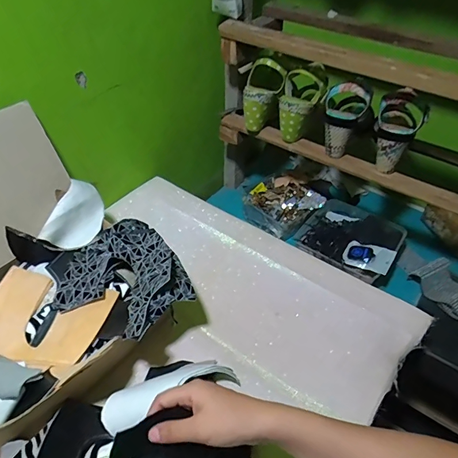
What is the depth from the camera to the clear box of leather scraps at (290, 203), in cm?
100.2
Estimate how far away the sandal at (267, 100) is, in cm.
82.7
